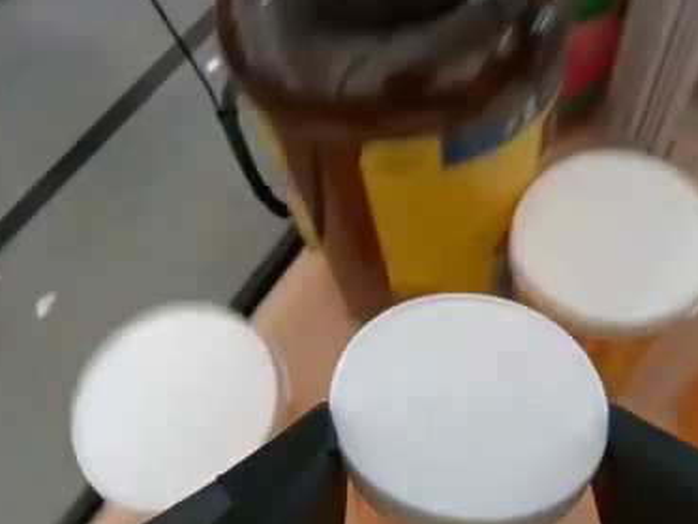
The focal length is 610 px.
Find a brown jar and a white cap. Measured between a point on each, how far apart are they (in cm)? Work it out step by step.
Brown jar: pixel (400, 81), depth ≈ 10.8 cm
White cap: pixel (468, 387), depth ≈ 9.8 cm
Offset in the image plane ≈ 5.5 cm
Depth offset = 10.8 - 9.8 = 1.0 cm
Distance = sqrt(offset in the image plane^2 + depth offset^2) = sqrt(5.5^2 + 1.0^2) = 5.6 cm
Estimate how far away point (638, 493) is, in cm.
8.6
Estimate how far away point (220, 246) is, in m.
1.284
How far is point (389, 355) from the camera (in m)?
0.101
